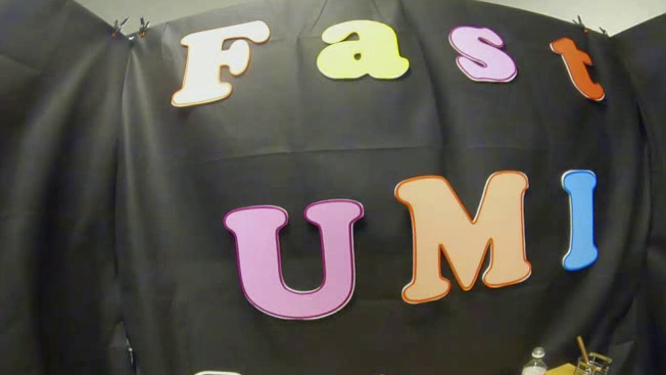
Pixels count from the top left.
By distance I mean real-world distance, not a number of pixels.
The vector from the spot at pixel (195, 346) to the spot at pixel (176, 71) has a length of 84.6 centimetres.
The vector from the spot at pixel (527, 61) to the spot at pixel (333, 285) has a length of 85.8 centimetres.
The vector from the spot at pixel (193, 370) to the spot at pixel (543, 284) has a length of 93.2 centimetres.
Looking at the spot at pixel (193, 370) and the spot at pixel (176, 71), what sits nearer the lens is the spot at pixel (193, 370).
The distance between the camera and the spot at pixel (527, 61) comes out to 73.5 centimetres.
